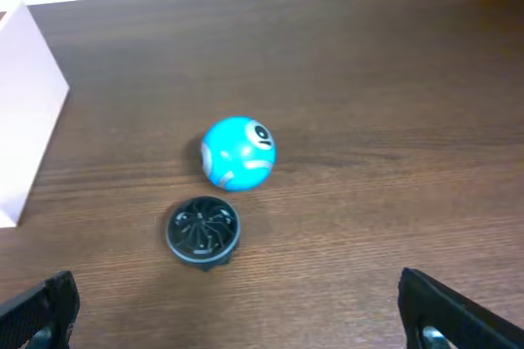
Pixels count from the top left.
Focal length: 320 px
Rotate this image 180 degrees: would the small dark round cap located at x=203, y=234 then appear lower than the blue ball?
no
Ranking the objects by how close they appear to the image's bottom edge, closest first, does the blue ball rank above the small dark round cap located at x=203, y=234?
no
